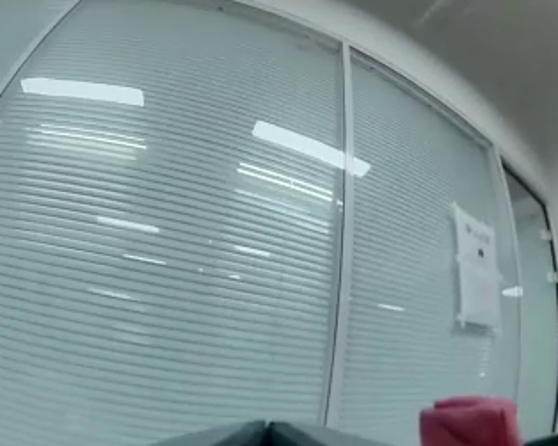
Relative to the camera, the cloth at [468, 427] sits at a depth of 0.13 m.
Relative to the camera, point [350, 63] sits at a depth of 1.29 m.
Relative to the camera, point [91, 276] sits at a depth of 0.56 m.
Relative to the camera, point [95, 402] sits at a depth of 0.45 m.
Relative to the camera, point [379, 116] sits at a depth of 1.20 m.
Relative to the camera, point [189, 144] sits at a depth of 0.78 m.
